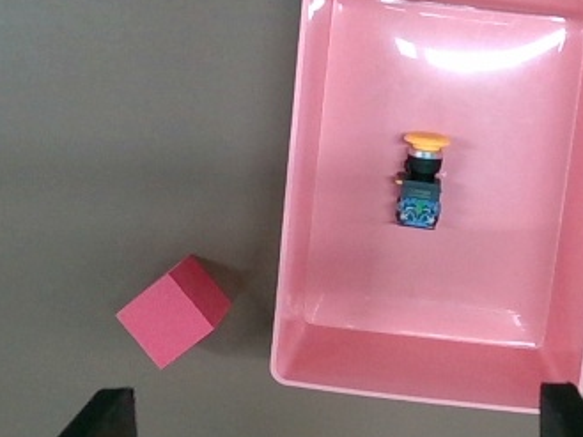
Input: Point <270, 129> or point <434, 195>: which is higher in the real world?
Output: point <434, 195>
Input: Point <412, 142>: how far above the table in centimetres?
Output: 2.9
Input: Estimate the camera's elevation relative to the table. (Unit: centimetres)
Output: 59.4
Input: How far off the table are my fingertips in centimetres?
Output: 44.0
